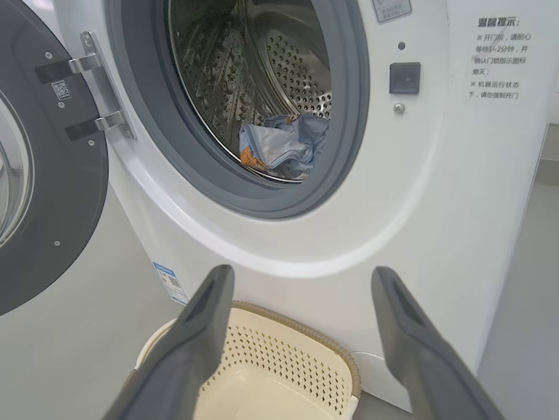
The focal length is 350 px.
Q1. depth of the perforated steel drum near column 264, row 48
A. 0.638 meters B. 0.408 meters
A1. A

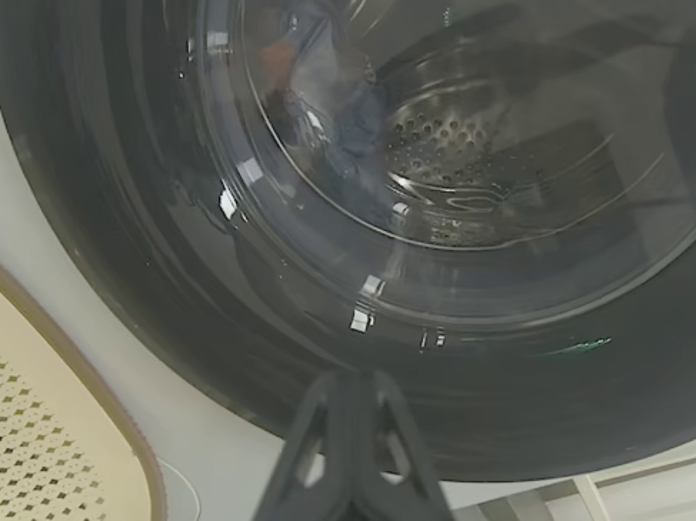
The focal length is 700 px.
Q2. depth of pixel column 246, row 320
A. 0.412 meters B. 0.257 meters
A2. A

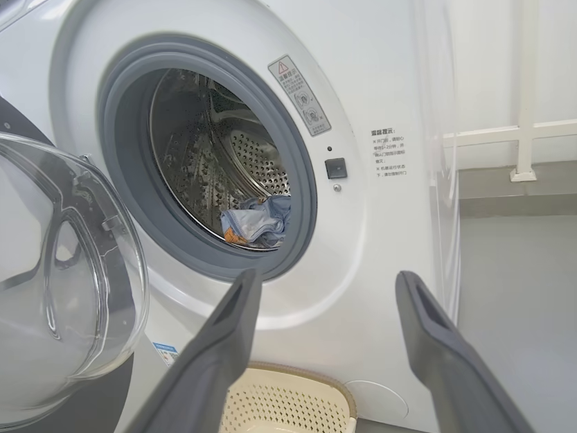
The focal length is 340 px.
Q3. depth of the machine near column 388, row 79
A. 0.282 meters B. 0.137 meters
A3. A

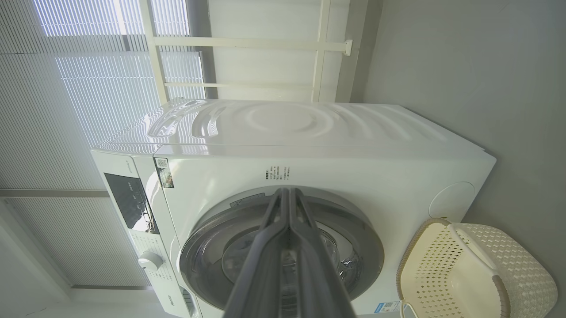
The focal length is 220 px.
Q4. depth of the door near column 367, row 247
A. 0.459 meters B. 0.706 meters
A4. A

